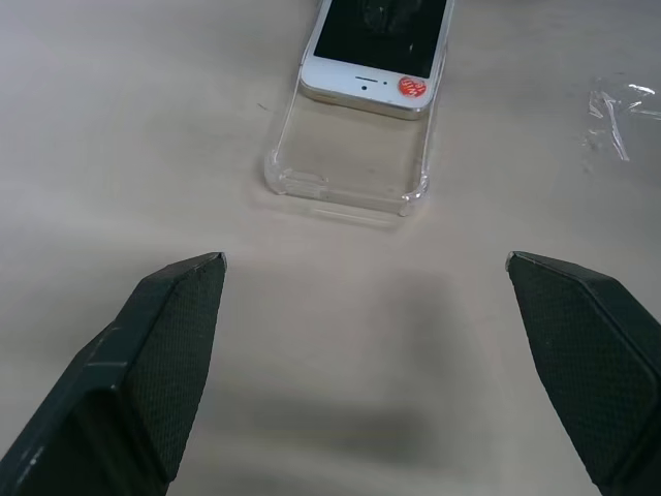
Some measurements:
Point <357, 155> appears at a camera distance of 15 cm.
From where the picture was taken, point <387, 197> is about 14 cm away.
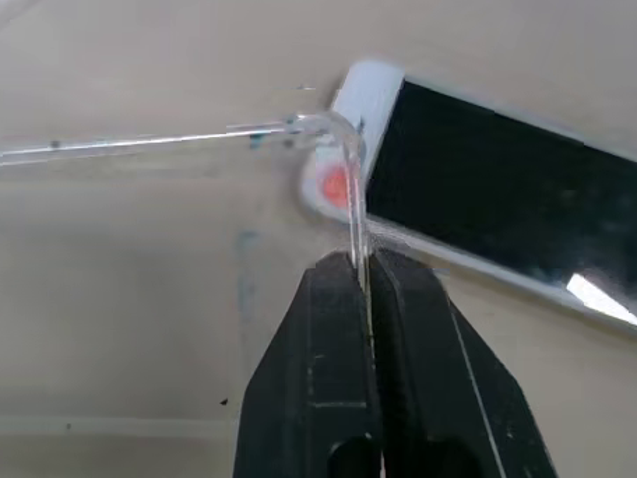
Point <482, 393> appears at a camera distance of 6 cm.
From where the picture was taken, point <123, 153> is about 14 cm away.
